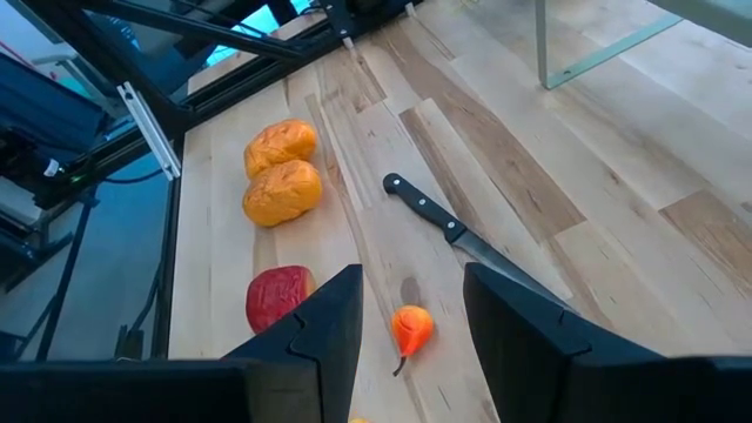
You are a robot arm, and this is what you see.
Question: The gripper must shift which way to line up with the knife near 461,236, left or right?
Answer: right

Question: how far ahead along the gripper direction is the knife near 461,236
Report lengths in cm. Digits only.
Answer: 20.3

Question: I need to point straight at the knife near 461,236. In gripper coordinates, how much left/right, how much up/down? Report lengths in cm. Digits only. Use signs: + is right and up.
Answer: (5.6, -7.8)

